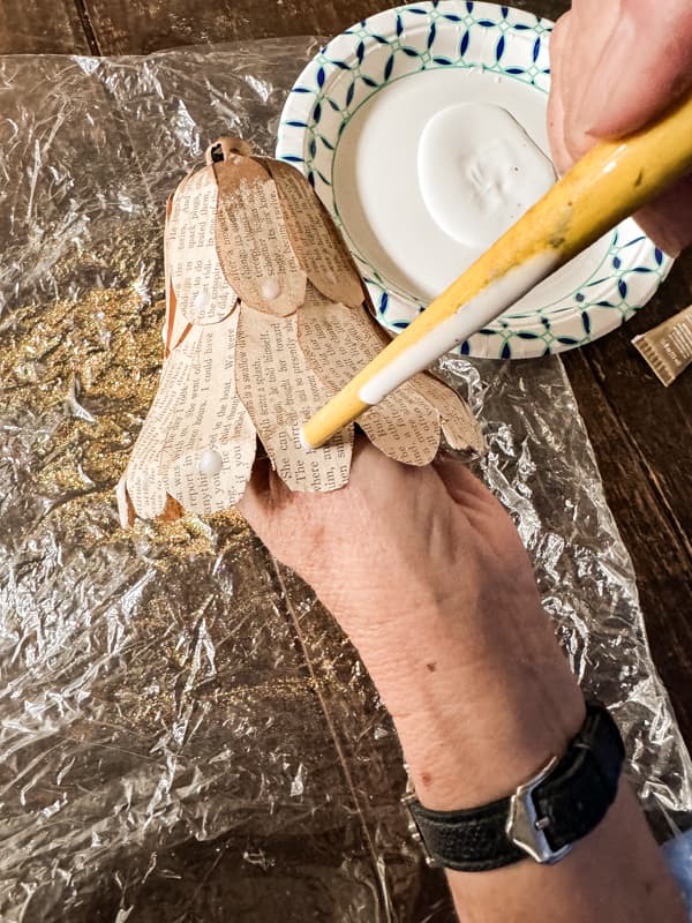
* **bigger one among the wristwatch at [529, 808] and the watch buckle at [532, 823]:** The wristwatch.
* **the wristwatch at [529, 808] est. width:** 22 millimeters.
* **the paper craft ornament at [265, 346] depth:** 319 millimeters.
